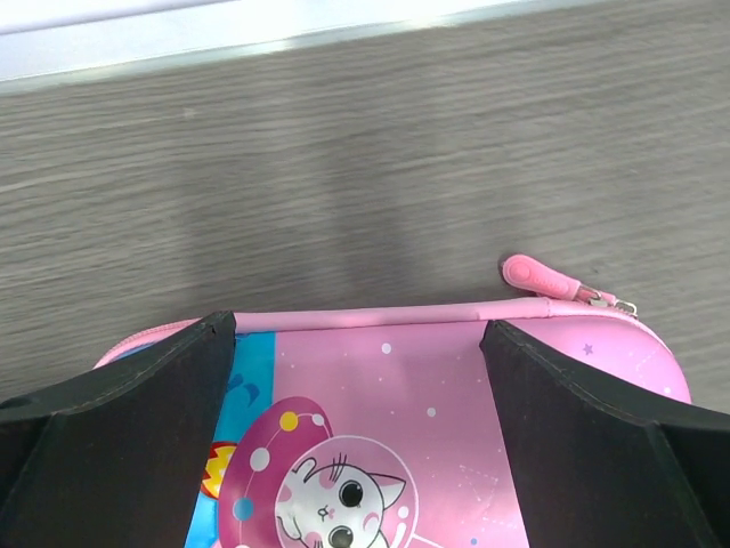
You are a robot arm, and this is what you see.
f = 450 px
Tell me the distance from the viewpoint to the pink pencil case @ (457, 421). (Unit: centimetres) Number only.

14.1

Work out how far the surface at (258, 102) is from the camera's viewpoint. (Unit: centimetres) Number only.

18.8

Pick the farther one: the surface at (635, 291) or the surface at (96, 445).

surface at (635, 291)

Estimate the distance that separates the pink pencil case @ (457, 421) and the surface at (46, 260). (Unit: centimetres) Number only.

17.5

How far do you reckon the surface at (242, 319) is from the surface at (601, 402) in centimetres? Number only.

11.1

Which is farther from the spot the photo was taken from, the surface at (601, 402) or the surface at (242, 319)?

surface at (242, 319)

